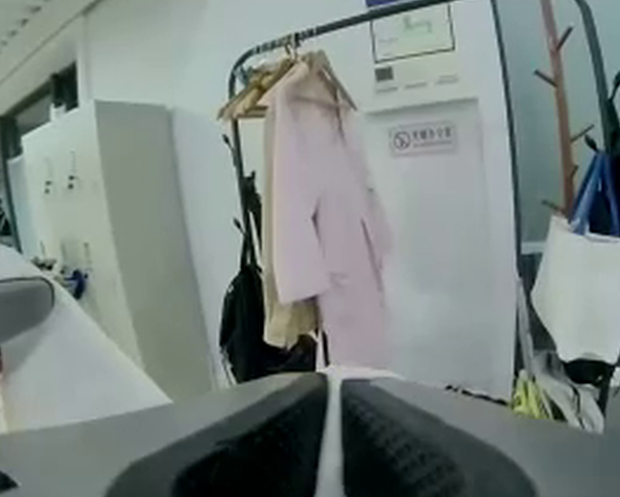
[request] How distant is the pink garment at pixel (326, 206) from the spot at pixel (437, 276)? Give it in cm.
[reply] around 68.8 centimetres
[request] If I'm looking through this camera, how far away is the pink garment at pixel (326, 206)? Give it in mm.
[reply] around 899 millimetres
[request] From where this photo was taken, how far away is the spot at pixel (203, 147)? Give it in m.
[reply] around 1.691 metres
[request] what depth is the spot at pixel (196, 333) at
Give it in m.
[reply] around 1.956 metres
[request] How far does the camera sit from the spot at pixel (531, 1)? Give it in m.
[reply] around 1.159 metres
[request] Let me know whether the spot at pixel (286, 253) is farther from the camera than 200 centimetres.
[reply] no
